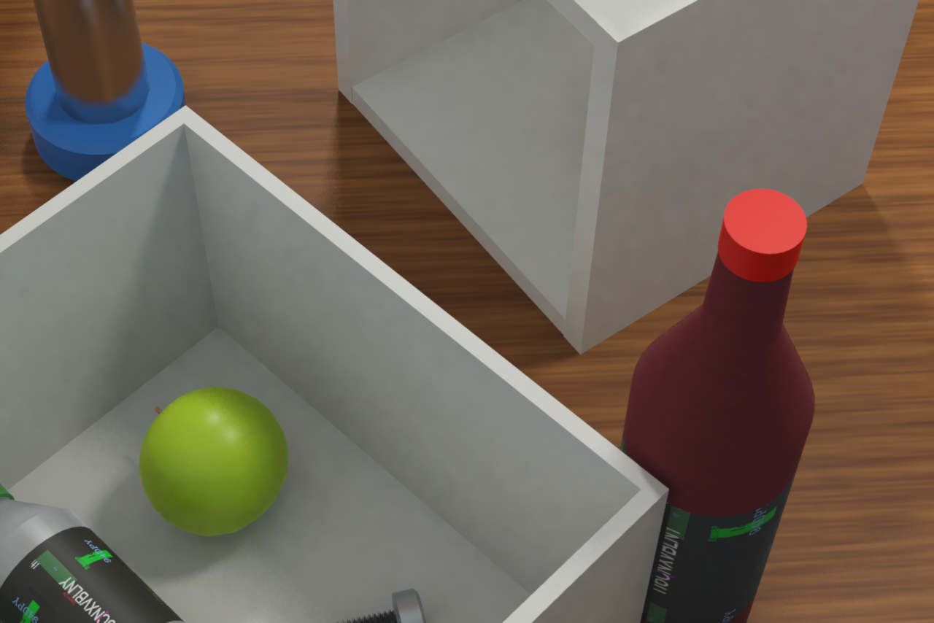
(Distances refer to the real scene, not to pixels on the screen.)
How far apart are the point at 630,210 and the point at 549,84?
0.655ft

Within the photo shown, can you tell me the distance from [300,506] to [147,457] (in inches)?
3.56

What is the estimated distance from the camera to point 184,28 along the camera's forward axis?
3.642ft

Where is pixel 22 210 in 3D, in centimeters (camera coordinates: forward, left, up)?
(102.4, 25.6, 5.8)

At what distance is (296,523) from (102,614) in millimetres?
137

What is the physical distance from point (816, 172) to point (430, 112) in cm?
22.9

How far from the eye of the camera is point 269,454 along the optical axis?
0.862 m

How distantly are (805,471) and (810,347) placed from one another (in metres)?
0.080

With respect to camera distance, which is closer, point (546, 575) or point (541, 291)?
point (546, 575)

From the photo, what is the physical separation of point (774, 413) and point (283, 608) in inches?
11.56

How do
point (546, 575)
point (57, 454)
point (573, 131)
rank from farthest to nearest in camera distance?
point (573, 131) → point (57, 454) → point (546, 575)

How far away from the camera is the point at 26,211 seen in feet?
3.358

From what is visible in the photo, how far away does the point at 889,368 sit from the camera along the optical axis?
3.181 feet

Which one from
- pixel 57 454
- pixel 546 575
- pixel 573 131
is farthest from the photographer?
pixel 573 131

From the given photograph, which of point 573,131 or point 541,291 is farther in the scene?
point 573,131

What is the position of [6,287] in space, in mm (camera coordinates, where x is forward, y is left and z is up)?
(812, 210, 11)

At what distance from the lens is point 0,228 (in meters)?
1.016

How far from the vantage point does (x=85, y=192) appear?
0.814m

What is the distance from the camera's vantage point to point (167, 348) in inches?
37.33

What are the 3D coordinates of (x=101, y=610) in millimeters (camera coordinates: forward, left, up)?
(796, 163, -134)

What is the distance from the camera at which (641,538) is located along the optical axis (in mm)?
741

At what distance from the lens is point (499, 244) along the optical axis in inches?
39.21
